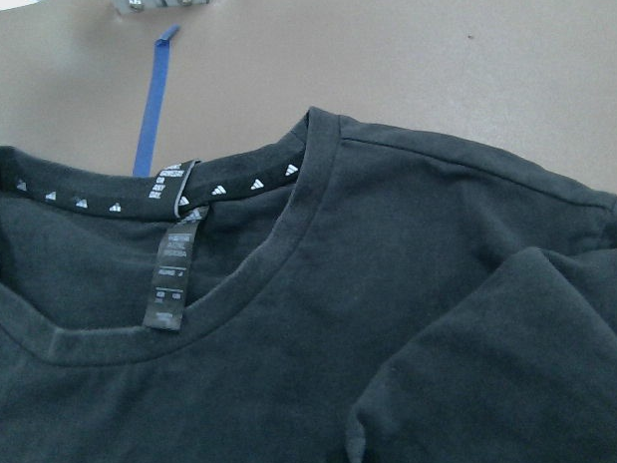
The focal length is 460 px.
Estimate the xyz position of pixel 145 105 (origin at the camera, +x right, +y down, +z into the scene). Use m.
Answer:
(-0.097, -0.075, 0.275)

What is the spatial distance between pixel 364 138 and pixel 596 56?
0.135m

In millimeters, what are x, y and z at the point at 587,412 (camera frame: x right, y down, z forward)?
(94, 61, 155)

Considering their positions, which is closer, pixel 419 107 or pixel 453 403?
pixel 453 403

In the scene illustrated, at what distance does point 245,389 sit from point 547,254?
137 mm

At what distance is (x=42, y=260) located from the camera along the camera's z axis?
0.775 feet

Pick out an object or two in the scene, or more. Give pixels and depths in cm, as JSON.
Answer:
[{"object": "neck label", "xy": [167, 279], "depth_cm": 20.9}]

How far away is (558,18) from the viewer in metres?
0.256

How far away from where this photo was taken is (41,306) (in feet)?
0.745

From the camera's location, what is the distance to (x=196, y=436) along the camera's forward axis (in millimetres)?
188

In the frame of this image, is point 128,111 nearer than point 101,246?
No

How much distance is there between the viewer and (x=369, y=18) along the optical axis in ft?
0.908

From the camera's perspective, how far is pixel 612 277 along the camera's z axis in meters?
0.185

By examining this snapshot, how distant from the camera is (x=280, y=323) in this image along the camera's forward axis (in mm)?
201

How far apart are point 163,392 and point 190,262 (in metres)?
0.059

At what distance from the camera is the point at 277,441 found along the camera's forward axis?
0.601 ft

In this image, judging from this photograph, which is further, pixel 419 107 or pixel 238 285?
pixel 419 107

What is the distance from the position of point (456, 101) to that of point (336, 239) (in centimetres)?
10.2
